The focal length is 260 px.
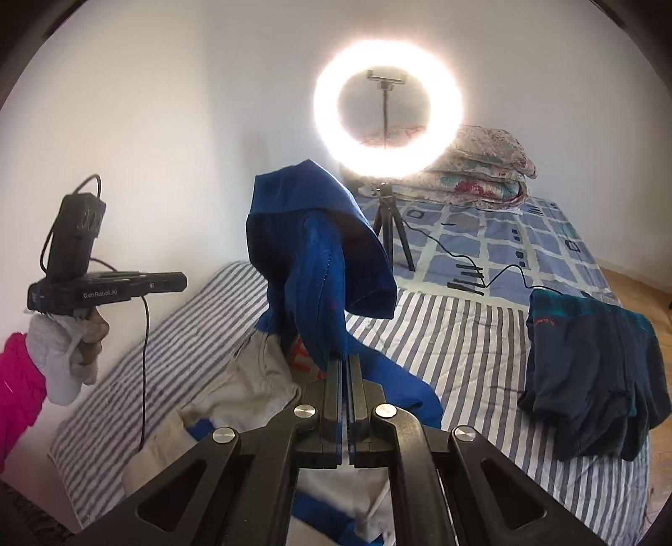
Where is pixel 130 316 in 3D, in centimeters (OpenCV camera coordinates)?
(-47.0, 6.4, 44.8)

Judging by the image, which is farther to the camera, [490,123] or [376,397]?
[490,123]

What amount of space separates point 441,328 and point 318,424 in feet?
1.217

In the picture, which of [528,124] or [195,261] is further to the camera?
[528,124]

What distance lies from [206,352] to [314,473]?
0.290 meters

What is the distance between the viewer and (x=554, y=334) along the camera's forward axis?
0.243 m

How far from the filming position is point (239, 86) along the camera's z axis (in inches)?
20.87

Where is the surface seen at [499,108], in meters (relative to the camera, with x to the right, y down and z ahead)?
(0.826, -0.911, 0.864)

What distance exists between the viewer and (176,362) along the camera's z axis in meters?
0.385

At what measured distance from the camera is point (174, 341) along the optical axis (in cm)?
43.0

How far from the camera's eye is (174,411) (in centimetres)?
27.7

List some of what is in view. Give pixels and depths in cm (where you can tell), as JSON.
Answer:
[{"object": "blue patchwork sheet", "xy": [525, 252], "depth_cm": 55.8}, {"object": "black cable", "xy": [496, 277]}, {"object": "folded dark navy garment", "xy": [588, 378]}]

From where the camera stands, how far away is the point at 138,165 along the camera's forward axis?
398mm

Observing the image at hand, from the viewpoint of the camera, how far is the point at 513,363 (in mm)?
301

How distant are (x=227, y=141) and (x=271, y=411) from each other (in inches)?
25.84

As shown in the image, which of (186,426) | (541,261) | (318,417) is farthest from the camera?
(541,261)

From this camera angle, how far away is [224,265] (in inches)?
25.53

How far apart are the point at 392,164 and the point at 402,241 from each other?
164mm
